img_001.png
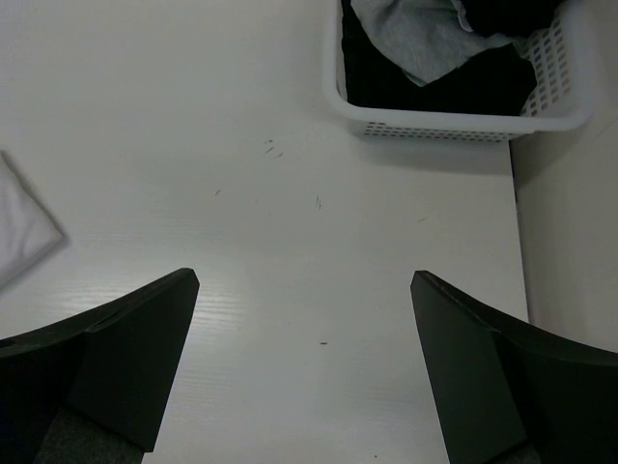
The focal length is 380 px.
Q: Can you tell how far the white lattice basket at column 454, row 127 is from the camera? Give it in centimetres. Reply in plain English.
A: In camera coordinates, the white lattice basket at column 454, row 127 has a depth of 35.6 centimetres.
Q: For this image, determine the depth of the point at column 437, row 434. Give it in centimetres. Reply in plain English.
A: The point at column 437, row 434 has a depth from the camera of 37.6 centimetres.
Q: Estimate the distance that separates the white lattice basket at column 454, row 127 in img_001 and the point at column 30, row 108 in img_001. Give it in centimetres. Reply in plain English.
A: The 3D distance between the white lattice basket at column 454, row 127 in img_001 and the point at column 30, row 108 in img_001 comes to 49.7 centimetres.
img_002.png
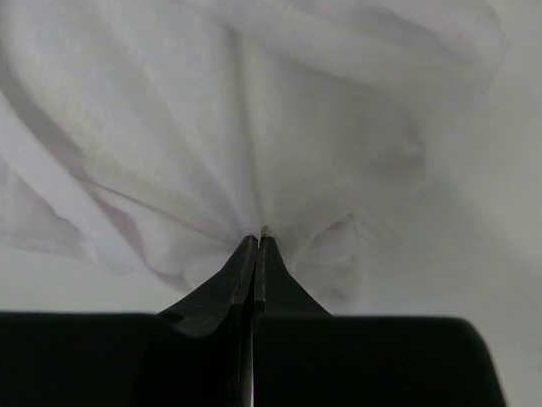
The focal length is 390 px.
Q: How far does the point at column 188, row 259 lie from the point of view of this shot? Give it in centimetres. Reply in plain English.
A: The camera sees the point at column 188, row 259 at a depth of 16.3 centimetres.
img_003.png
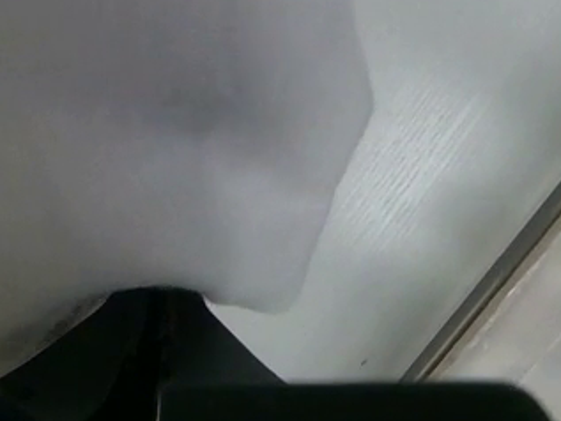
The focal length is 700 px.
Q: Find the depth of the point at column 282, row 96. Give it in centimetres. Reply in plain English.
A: The depth of the point at column 282, row 96 is 14.1 centimetres.
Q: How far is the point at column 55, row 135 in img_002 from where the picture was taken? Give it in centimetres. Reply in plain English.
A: The point at column 55, row 135 in img_002 appears at a camera distance of 14.3 centimetres.
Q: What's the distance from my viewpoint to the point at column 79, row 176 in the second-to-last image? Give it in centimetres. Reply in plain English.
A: The point at column 79, row 176 in the second-to-last image lies at roughly 14.9 centimetres from the camera.
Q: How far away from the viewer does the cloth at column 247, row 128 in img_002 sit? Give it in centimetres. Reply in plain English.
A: From where the picture was taken, the cloth at column 247, row 128 in img_002 is about 14.2 centimetres away.
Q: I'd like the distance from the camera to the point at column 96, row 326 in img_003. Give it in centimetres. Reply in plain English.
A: Along the camera's viewing axis, the point at column 96, row 326 in img_003 is 9.8 centimetres out.
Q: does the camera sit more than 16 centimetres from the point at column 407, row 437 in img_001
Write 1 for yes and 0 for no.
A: 1
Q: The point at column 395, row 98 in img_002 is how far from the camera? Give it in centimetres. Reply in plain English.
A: The scene depth at the point at column 395, row 98 in img_002 is 13.7 centimetres.
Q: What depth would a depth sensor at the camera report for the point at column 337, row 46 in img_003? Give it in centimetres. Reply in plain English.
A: Measured from the camera, the point at column 337, row 46 in img_003 is 14.5 centimetres away.
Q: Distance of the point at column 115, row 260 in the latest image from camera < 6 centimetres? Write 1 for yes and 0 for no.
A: 0
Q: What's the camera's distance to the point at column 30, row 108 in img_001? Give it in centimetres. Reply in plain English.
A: The point at column 30, row 108 in img_001 sits 46.2 centimetres from the camera.
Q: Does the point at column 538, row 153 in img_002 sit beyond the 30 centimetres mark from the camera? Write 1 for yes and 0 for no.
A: 0
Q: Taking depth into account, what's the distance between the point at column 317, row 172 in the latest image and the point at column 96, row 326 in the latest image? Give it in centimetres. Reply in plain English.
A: The distance separating the point at column 317, row 172 in the latest image and the point at column 96, row 326 in the latest image is roughly 8.0 centimetres.
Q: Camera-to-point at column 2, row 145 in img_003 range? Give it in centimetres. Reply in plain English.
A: The z-distance from the camera to the point at column 2, row 145 in img_003 is 10.4 centimetres.
